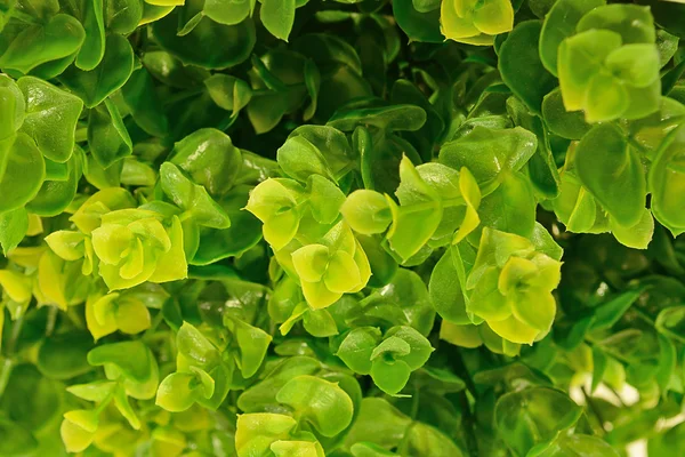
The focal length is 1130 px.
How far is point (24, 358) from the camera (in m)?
0.424
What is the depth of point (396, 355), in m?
0.354
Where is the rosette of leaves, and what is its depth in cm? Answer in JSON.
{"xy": [418, 209], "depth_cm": 32.2}
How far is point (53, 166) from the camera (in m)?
0.355
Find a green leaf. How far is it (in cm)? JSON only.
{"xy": [206, 41], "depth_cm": 38.8}
